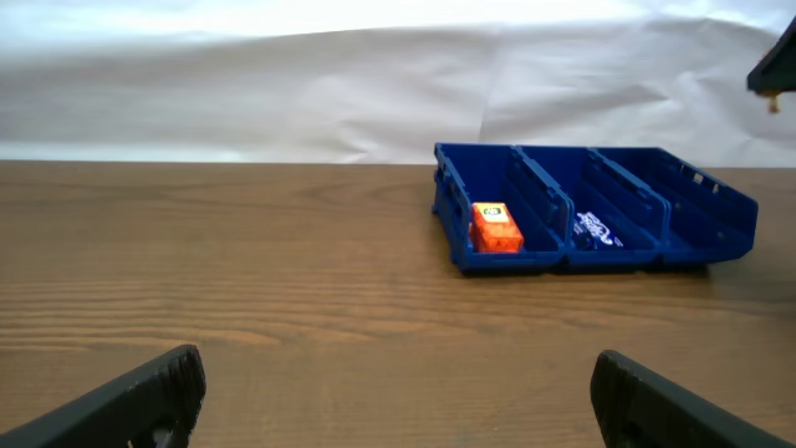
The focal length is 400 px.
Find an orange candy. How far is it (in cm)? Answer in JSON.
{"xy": [494, 229], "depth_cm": 39.5}
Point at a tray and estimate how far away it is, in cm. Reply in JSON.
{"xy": [709, 224], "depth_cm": 43.3}
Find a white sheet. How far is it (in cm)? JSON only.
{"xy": [311, 86], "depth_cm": 55.6}
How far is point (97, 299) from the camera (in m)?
0.348
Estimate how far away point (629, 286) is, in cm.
40.2
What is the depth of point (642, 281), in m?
0.409
